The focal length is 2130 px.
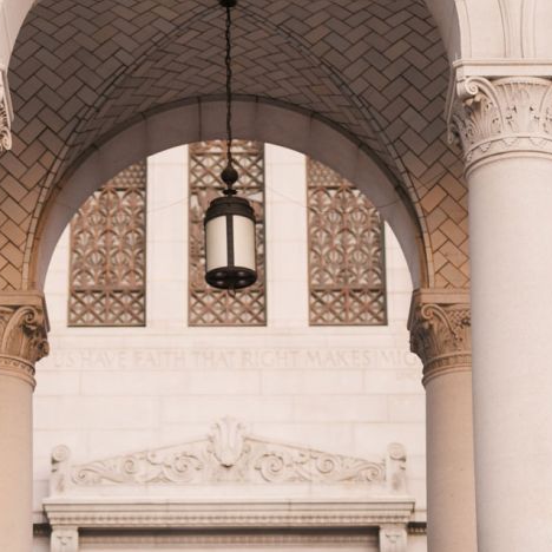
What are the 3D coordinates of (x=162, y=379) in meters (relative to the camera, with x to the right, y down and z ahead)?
(-1.41, 1.28, 26.39)

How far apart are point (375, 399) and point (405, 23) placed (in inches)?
271

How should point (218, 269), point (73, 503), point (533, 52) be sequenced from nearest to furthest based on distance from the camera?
point (533, 52) < point (218, 269) < point (73, 503)

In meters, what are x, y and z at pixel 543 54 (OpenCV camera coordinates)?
(2.02, -1.67, 16.15)

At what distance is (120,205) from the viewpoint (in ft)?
90.5

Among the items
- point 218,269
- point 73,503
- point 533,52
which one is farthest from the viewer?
point 73,503

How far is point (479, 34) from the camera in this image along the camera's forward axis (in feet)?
53.3

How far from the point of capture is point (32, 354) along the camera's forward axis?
20.8 metres

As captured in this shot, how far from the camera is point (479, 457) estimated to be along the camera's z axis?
15.4 meters

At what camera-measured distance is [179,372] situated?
2643 centimetres

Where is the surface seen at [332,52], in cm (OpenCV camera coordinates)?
(56, -222, 2112)

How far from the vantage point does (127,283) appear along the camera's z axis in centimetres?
2715

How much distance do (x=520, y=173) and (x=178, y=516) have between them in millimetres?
10601

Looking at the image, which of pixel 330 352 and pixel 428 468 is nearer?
pixel 428 468

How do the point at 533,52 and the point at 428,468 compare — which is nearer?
the point at 533,52

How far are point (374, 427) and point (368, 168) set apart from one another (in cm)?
527

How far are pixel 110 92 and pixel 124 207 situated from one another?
20.8ft

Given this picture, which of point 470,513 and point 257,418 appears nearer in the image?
point 470,513

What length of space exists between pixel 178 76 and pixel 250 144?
6.71 meters

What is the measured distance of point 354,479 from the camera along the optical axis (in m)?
25.7

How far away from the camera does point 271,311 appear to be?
26878 millimetres

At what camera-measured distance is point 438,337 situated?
20.6 metres

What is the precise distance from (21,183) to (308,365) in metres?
6.36
